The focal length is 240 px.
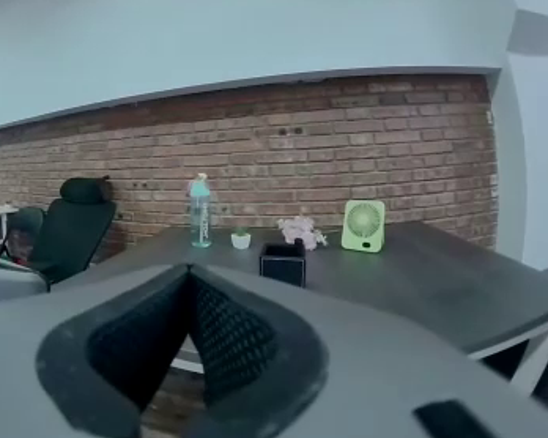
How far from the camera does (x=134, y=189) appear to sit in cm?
113.7

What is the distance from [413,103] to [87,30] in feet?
6.048

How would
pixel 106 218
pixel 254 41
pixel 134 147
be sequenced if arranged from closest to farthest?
pixel 254 41
pixel 106 218
pixel 134 147

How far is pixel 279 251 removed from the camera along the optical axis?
1.712 feet

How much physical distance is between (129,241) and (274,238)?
814 mm

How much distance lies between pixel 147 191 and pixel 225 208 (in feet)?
1.449

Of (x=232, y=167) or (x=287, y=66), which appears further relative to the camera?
(x=232, y=167)

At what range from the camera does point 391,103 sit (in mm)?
1039

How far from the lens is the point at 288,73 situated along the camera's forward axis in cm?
89.2

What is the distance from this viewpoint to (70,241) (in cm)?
91.6

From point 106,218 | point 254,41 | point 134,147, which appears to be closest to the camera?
point 254,41

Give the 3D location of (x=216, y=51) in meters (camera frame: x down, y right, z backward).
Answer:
(-0.738, -0.218, -0.866)

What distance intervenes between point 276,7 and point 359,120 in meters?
0.644

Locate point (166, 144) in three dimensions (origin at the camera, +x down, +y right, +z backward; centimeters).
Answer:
(-37.0, -54.0, -108.3)

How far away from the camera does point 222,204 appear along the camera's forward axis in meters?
1.140

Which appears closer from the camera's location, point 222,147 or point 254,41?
point 254,41

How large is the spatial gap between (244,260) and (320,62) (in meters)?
0.830

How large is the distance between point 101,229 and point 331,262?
974 mm

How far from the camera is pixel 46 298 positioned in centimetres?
5.4

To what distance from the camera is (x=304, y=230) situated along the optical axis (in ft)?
2.856

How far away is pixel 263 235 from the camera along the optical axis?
41.26 inches

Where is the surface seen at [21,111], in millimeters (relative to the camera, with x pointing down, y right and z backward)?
(-647, -1695, -905)

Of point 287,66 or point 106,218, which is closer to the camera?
point 287,66
